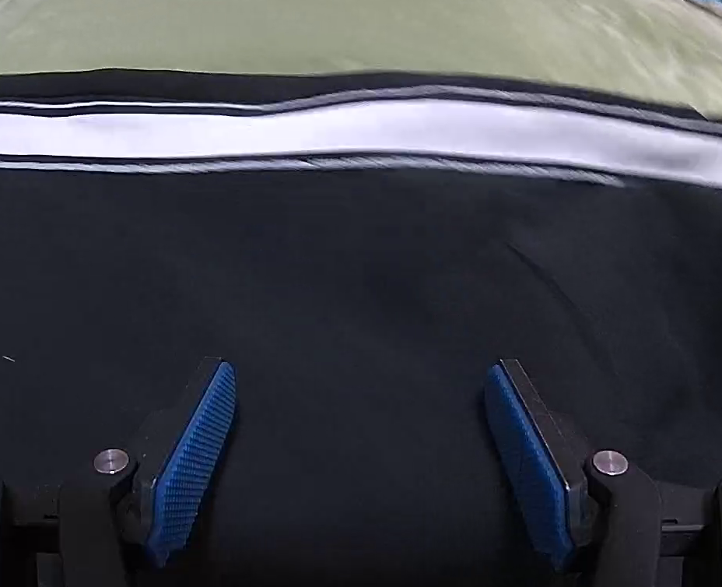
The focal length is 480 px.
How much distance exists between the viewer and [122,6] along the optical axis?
1.269ft

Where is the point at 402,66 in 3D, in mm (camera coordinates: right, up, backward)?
(32, 169, -333)

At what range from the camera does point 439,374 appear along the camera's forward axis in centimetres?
16.5

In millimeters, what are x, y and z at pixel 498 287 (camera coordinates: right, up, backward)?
(56, 2, -191)

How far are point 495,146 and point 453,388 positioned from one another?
0.413 feet

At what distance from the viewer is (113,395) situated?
0.505 feet

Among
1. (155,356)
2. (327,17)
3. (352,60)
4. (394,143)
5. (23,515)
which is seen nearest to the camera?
(23,515)

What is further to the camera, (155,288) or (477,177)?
(477,177)

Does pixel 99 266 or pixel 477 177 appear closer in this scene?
pixel 99 266

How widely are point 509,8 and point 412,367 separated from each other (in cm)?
45.0

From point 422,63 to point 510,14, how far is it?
0.18 m

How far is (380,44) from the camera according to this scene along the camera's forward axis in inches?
13.86

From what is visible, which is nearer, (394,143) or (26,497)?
(26,497)

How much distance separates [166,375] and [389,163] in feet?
0.45

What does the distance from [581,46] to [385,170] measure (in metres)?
0.34

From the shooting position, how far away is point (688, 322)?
18.0 cm

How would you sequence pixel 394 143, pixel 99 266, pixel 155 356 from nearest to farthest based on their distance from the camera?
pixel 155 356 < pixel 99 266 < pixel 394 143

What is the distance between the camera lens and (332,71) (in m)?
0.32

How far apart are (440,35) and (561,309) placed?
29.9cm

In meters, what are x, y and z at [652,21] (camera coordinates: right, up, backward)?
(0.403, 0.360, -0.492)

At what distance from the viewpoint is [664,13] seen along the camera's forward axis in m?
0.54

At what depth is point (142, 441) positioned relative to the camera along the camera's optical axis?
92mm

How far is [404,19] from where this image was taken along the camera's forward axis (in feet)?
1.27
